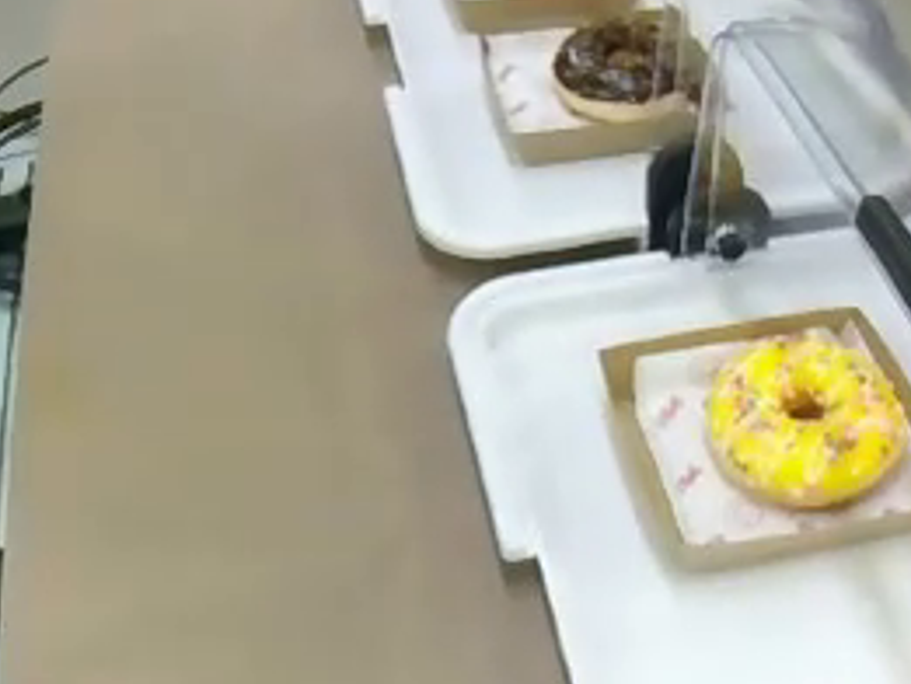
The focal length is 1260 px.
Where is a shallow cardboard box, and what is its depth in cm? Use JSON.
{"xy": [727, 553], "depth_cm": 55.6}
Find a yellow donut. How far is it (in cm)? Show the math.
Pixel: (804, 413)
Edge pixels: (710, 422), (905, 422)
Size in pixels = 905 − 710 = 195 px
Actual size ≈ 9.4 cm
Depth = focal length × actual size ÷ size in pixels = 1260 × 9.4 ÷ 195 = 60.7 cm
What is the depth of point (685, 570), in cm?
56.1
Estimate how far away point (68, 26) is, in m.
0.960
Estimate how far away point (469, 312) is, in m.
0.653
